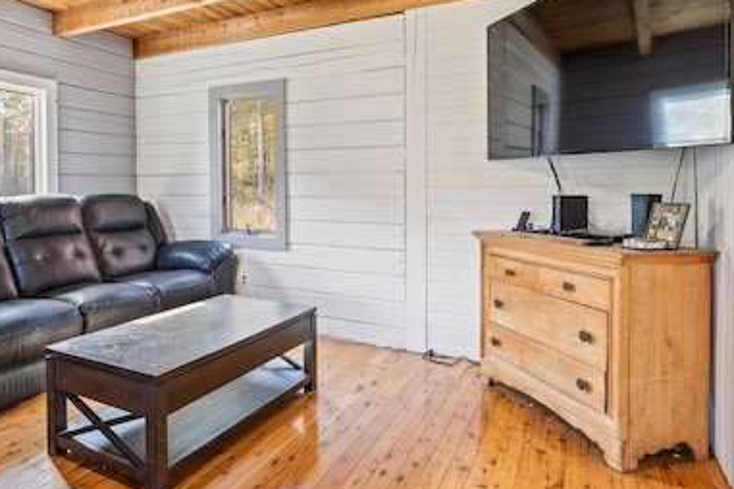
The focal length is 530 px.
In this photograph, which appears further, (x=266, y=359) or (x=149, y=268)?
(x=149, y=268)

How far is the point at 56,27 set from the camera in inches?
152

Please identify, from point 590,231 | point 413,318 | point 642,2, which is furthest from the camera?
point 413,318

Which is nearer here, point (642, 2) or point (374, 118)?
point (642, 2)

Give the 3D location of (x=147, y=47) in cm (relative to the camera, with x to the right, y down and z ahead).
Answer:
(-205, -184, 463)

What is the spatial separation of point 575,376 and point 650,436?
0.34 m

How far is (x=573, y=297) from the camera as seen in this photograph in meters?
2.59

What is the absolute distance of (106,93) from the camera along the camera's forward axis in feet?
14.5

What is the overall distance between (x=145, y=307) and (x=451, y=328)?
6.68ft

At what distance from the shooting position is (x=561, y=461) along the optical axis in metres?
2.46

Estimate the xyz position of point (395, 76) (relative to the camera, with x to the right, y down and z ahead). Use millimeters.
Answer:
(179, -1192, 3786)

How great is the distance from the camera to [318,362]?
3576 millimetres

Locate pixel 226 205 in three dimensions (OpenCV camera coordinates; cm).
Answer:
(-126, -35, 456)

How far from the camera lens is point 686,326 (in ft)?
7.94

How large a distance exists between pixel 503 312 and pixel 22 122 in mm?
3694

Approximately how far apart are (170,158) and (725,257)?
403cm

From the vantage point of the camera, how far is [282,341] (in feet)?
8.89

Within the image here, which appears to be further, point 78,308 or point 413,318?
point 413,318

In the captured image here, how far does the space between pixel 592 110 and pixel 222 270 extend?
9.00 ft

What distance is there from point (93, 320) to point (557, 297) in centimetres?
249

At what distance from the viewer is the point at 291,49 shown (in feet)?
13.4

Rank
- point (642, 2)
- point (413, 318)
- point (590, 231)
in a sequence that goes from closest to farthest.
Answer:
point (642, 2)
point (590, 231)
point (413, 318)

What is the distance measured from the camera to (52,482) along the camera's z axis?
1.98m
